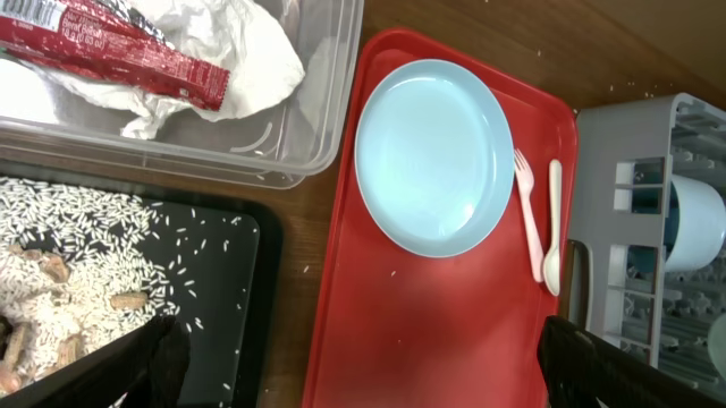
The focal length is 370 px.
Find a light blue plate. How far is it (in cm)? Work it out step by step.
Pixel: (435, 151)
Endpoints: (434, 60), (434, 256)
Apparent size = 256 - 60 = 196 px
True size ≈ 18.4 cm
Distance from the camera = focal length * true size / apparent size = 370 * 18.4 / 196 = 34.7 cm
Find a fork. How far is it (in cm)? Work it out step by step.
Pixel: (523, 170)
Endpoints: (520, 150), (542, 280)
Apparent size = sqrt((542 - 520)^2 + (280 - 150)^2) = 132 px
True size ≈ 15.2 cm
Distance from the camera = focal length * true size / apparent size = 370 * 15.2 / 132 = 42.6 cm
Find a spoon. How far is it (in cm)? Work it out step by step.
Pixel: (550, 265)
Endpoints: (551, 291), (552, 160)
Apparent size = sqrt((552 - 551)^2 + (291 - 160)^2) = 131 px
True size ≈ 15.3 cm
Distance from the camera = focal length * true size / apparent size = 370 * 15.3 / 131 = 43.2 cm
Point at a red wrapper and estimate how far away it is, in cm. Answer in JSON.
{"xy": [64, 34], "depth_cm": 20.4}
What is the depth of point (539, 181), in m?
0.431
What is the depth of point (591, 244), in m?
0.433
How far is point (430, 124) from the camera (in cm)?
36.2
